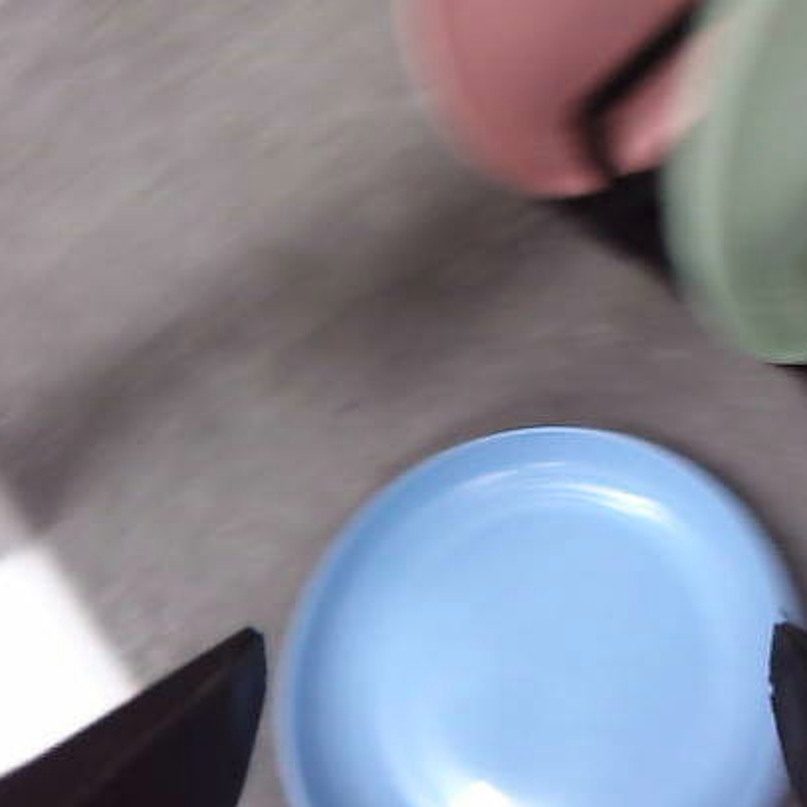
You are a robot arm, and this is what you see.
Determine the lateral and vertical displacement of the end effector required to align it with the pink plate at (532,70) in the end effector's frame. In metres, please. right by 0.006 metres and up by 0.082 metres
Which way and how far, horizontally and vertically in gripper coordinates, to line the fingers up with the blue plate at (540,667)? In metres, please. right by 0.008 metres and down by 0.140 metres
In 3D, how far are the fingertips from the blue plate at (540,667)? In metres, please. 0.239 metres
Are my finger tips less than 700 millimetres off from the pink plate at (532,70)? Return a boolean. true
